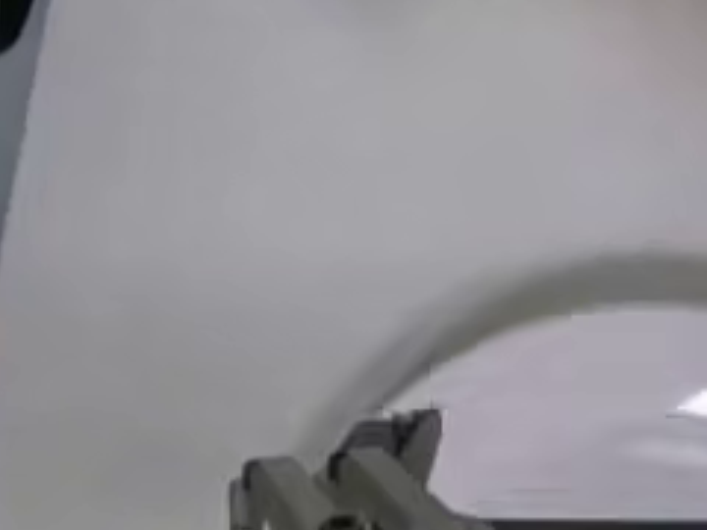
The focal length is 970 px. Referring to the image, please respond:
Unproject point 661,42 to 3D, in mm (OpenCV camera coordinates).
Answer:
(135, -98, 405)

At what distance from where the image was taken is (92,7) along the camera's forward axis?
0.441 meters

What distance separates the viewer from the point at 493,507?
39.1cm

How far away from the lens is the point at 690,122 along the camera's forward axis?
15.76 inches

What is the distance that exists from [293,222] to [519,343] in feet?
0.359

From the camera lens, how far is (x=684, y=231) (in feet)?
1.302

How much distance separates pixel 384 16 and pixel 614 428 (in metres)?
0.201

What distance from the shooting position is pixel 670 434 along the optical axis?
0.381 m

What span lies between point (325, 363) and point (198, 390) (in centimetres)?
5.1

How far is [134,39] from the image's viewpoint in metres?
0.437

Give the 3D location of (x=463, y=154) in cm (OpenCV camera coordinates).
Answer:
(4.8, -4.7, 41.3)

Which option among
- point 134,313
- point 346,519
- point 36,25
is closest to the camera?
point 346,519

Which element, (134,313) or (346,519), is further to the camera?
(134,313)

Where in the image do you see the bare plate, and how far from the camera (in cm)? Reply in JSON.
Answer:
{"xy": [631, 378], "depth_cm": 37.9}

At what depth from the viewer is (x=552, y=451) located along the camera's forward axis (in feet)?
1.271

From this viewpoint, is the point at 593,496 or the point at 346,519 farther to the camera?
the point at 593,496

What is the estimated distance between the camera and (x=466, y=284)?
0.408 m

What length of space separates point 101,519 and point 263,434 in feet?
0.227
